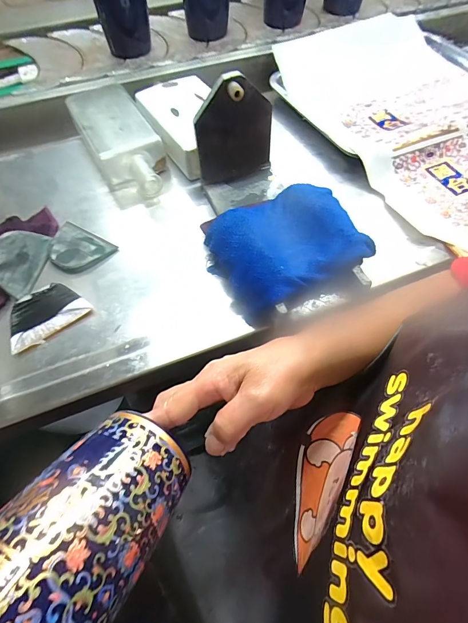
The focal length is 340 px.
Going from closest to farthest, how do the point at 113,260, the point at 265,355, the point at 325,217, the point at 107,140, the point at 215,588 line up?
the point at 265,355
the point at 215,588
the point at 325,217
the point at 113,260
the point at 107,140

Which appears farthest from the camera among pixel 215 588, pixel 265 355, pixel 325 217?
pixel 325 217

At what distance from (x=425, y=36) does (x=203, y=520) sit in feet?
2.877

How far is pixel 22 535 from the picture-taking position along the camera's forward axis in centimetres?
16.2

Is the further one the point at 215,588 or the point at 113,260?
the point at 113,260

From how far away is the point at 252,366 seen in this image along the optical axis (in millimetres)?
236

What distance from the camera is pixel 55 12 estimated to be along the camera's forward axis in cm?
70.6

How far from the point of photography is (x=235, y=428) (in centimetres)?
22.3

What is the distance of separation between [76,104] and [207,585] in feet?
2.034

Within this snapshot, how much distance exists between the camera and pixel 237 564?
11.84 inches

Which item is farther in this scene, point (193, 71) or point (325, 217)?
point (193, 71)

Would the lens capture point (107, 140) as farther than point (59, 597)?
Yes

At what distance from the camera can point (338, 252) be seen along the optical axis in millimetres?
345

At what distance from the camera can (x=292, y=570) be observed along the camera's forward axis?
0.269 m

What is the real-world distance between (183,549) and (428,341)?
290 millimetres

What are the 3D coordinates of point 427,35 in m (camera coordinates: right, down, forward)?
(0.361, -0.516, 0.633)

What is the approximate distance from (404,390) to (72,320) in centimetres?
32.2

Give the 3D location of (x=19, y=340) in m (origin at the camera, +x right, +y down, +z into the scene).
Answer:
(-0.221, 0.030, 0.350)

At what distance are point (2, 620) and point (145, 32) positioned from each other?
0.757m

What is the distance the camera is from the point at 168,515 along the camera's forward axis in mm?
209

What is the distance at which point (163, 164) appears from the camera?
1.590ft

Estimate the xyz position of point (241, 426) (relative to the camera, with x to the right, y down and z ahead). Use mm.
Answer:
(5, 75, 223)
